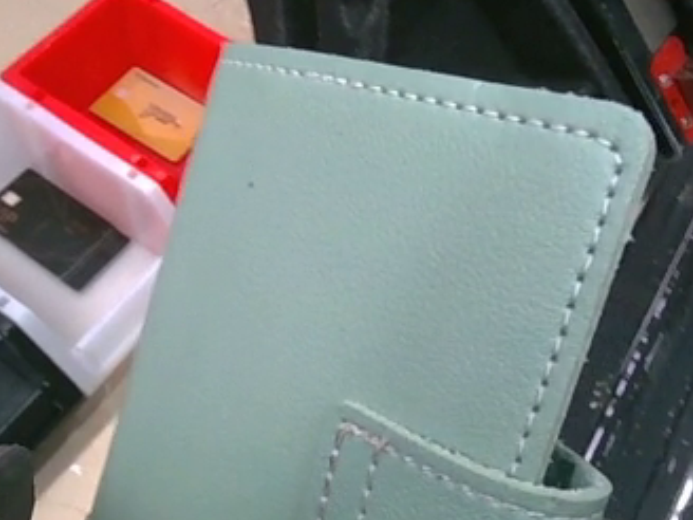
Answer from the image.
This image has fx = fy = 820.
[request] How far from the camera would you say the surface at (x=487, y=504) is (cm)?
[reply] Approx. 9.1 cm
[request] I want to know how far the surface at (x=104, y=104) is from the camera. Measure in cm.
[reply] Approx. 62.5 cm
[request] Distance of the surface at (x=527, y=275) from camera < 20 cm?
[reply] Yes
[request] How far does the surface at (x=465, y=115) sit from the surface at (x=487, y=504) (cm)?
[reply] Approx. 4.6 cm
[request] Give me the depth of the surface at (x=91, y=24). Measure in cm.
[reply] Approx. 58.1 cm
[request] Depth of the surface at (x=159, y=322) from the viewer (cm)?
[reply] Approx. 13.4 cm
